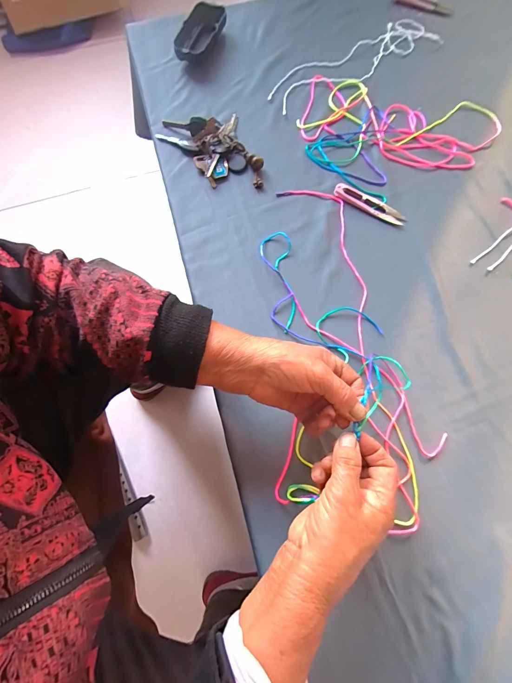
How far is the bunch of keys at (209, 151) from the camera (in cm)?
42.7
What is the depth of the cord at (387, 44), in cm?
47.6
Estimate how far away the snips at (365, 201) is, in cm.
40.6
